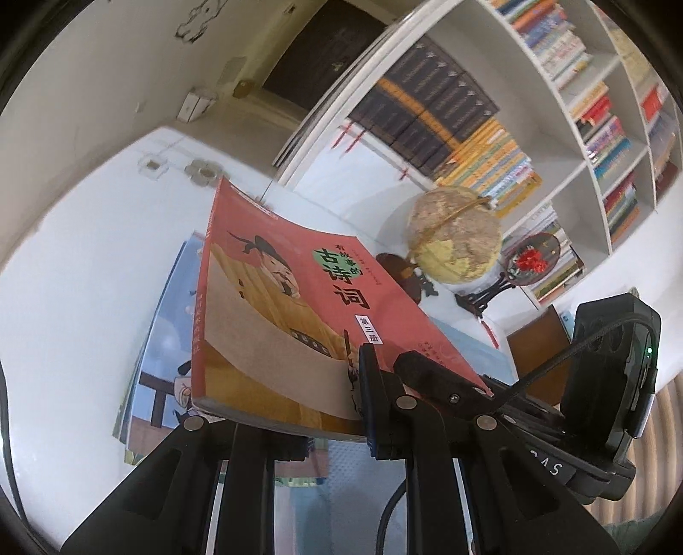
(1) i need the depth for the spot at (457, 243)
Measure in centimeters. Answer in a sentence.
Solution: The z-distance from the camera to the spot at (457, 243) is 39.0cm.
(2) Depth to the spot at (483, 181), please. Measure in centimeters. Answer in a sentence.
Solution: The spot at (483, 181) appears at a camera distance of 52.5cm.
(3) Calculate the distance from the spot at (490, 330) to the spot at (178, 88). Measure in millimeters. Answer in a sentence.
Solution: The actual distance between the spot at (490, 330) and the spot at (178, 88) is close to 2451mm.
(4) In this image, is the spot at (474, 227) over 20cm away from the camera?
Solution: Yes
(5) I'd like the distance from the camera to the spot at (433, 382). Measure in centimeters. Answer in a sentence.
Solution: Measured from the camera, the spot at (433, 382) is 12.2cm away.
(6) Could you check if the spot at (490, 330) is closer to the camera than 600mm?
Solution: No
